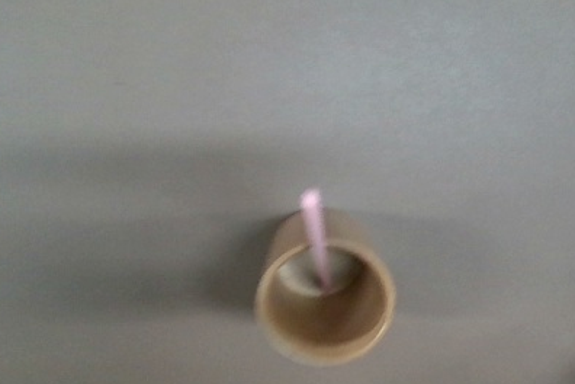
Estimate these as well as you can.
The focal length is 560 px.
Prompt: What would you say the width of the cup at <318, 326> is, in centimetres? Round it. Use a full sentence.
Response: To grasp the cup at <318, 326>, the gripper must open about 8 centimetres.

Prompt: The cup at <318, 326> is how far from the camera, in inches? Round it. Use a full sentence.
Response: Seen from the camera, the cup at <318, 326> lies at a depth of 16 inches.

